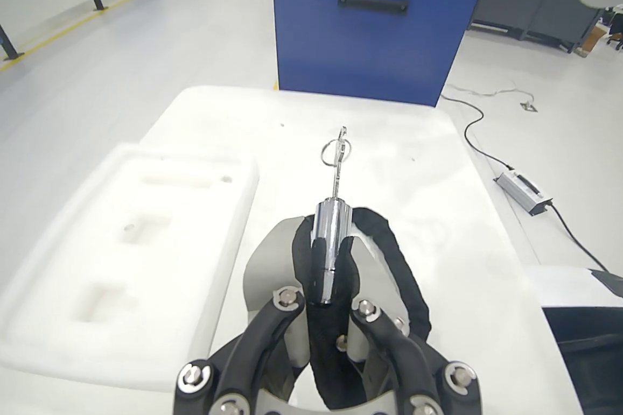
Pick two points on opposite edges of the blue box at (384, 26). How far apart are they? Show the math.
Real span ≈ 39.8 cm
Endpoints: (275, 15), (462, 35)
Span in pixels = √((462 − 275)² + (35 − 15)²) = 188 px
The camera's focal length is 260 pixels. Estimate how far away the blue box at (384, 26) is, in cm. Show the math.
Distance from the camera = focal length × real span / span in pixels = 260 × 39.8 / 188 = 55.0 cm
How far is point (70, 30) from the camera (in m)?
2.320
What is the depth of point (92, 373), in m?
0.195
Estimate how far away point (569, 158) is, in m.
1.648
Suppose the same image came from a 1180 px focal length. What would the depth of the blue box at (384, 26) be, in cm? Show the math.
Distance from the camera = focal length × real span / span in pixels = 1180 × 39.8 / 188 = 249.8 cm
